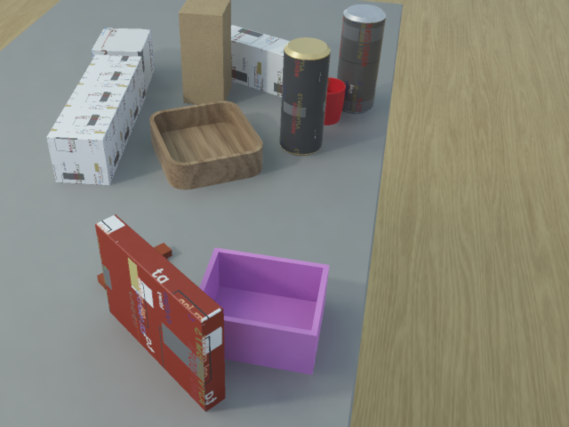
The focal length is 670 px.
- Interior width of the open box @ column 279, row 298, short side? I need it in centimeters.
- Approximately 8 centimetres
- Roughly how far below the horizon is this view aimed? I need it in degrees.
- Approximately 38 deg
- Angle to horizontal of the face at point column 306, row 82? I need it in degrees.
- Approximately 90 deg
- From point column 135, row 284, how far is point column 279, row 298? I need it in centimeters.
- Approximately 15 centimetres
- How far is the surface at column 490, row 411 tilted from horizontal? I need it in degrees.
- Approximately 0 deg
